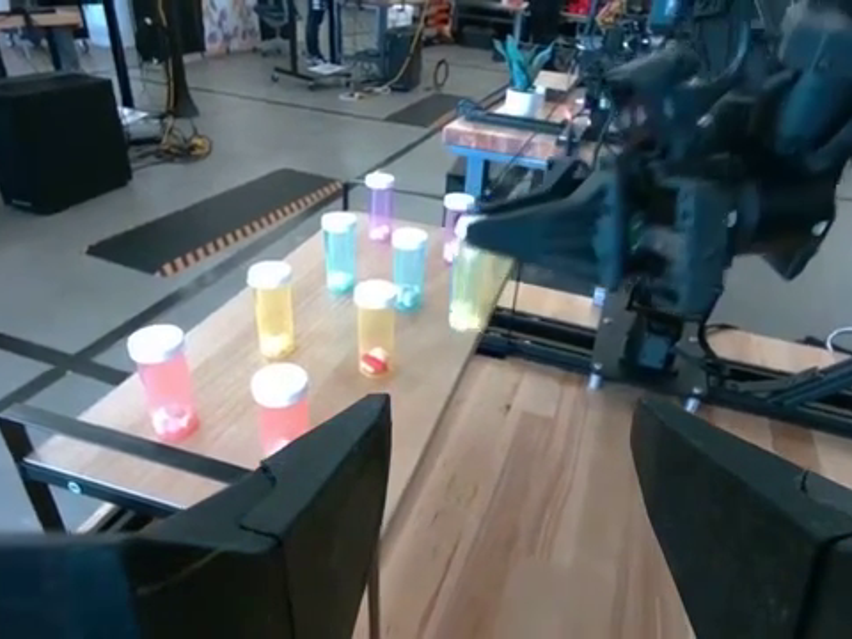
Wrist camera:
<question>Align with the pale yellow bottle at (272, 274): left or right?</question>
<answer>Left</answer>
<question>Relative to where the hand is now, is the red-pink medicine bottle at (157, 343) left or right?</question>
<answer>Left</answer>
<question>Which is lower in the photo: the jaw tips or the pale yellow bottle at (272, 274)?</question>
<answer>The jaw tips</answer>
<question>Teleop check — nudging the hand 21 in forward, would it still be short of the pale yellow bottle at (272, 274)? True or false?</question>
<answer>False</answer>
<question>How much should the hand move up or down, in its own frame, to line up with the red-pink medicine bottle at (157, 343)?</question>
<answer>2.2 in down</answer>
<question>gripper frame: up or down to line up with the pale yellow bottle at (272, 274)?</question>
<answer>Down</answer>
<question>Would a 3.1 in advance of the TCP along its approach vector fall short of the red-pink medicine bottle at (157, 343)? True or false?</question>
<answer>True</answer>
